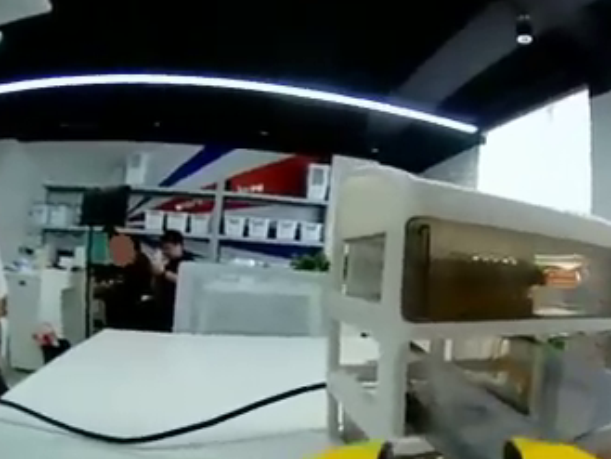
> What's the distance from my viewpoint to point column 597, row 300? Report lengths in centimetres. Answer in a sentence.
That's 23.3cm.
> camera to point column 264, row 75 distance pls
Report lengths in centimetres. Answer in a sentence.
That's 397.1cm.
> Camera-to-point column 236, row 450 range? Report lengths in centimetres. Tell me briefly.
33.0cm or so.
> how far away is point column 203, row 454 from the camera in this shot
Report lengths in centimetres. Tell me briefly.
Maybe 31.6cm.
